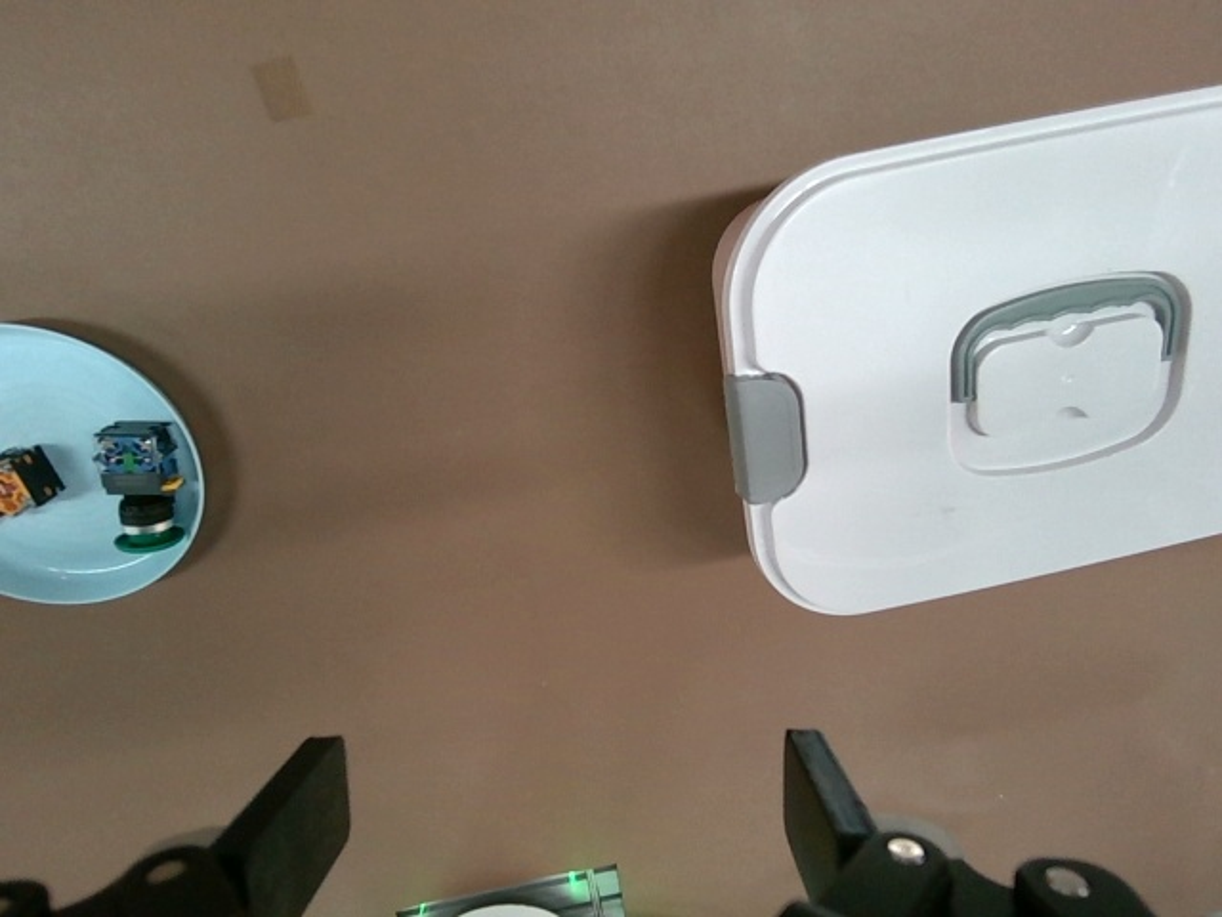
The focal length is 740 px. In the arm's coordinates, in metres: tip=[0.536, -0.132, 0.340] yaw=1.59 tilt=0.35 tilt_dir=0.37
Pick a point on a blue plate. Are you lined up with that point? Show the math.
Blue plate: pixel (65, 386)
Spot straight below the gripper: (532, 348)
Error right in the picture ≈ -0.286 m
Error up in the picture ≈ -0.008 m
Picture right, in the arm's axes = (cos(yaw), sin(yaw)) = (cos(1.59), sin(1.59)) = (-0.019, 1.000)
Picture up, in the arm's axes = (-sin(yaw), cos(yaw)) = (-1.000, -0.019)
Move = error right × picture right + error up × picture up = -0.286 × (-0.019, 1.000) + (-0.008) × (-1.000, -0.019) = (0.013, -0.286) m
New position = tip + move = (0.536, -0.132) + (0.013, -0.286) = (0.549, -0.418) m
Length of the move = √(0.013² + (-0.286)²) = 0.286 m
Lined up (within 0.02 m)? 0.286 ≥ 0.02, so no
